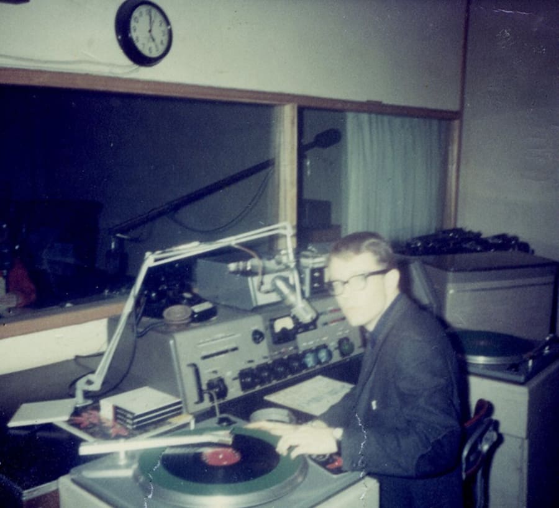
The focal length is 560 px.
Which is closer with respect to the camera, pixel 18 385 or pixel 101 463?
pixel 101 463

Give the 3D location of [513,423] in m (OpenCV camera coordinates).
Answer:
(0.88, 0.64, 2.11)

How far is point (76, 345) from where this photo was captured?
7.29 ft

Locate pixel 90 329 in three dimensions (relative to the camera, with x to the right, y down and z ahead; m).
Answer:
(-0.76, 0.30, 2.26)

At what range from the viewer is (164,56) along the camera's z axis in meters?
2.26

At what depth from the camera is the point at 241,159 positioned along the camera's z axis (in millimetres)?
4762

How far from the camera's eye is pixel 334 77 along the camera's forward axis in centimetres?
301

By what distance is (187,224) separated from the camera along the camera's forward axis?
5270 millimetres

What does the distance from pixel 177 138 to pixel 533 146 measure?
308 centimetres

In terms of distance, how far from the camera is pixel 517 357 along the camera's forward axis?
222cm

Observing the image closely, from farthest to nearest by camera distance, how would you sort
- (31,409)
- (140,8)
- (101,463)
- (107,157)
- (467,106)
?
(107,157), (467,106), (140,8), (31,409), (101,463)

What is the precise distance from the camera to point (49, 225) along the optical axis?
10.8 feet

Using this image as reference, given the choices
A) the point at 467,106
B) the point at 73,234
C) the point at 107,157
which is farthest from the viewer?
the point at 107,157

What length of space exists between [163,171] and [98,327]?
10.9 feet

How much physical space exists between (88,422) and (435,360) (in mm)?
1017

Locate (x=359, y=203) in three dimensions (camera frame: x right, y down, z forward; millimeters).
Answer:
(477, -300, 3361)

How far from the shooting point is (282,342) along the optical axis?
6.65 feet

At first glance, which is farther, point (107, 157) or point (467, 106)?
point (107, 157)

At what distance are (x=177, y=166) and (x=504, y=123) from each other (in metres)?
2.91

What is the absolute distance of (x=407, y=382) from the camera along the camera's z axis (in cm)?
143

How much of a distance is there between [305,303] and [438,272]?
1022 millimetres

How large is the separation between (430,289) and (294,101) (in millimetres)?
1130

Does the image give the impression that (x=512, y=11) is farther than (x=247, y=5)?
Yes
